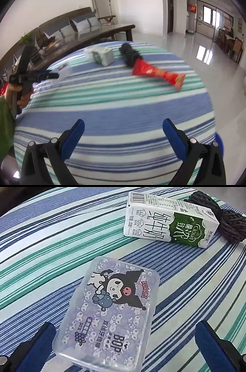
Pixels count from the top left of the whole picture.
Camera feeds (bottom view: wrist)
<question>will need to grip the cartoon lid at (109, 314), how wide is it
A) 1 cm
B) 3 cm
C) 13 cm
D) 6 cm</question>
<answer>D</answer>
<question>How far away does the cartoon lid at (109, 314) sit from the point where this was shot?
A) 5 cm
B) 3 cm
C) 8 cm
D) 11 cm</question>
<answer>D</answer>
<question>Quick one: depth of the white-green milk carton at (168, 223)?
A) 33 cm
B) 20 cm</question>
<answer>B</answer>
